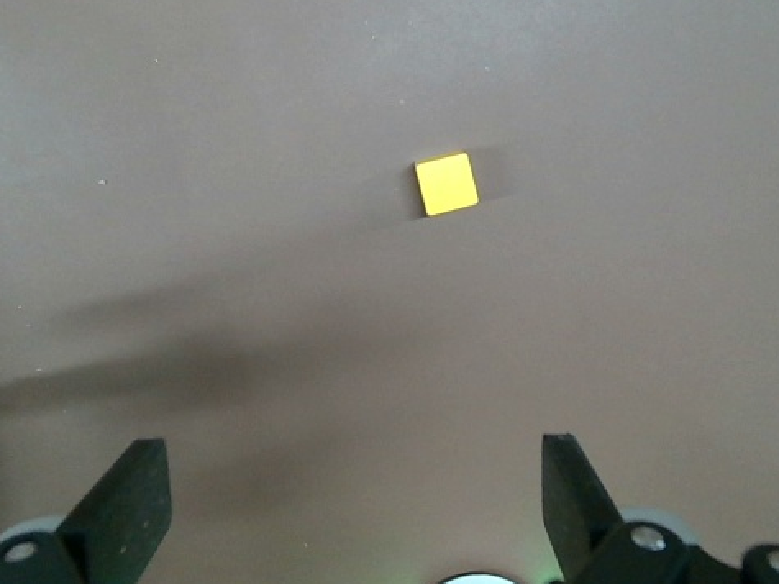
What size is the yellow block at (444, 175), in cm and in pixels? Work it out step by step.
Physical size ≈ 5.3 cm
Opposite edges: (440, 156), (453, 210)
Apparent size = sqrt((453 - 440)^2 + (210 - 156)^2) = 56 px
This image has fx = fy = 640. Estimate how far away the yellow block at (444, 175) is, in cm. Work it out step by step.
Distance = focal length * physical size / apparent size = 640 * 5.3 / 56 = 60.6 cm
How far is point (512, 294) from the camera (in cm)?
66.7
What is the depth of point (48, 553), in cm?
10.3
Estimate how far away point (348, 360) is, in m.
0.679
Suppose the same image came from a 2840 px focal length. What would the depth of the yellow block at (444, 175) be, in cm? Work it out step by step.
Distance = focal length * physical size / apparent size = 2840 * 5.3 / 56 = 268.8 cm
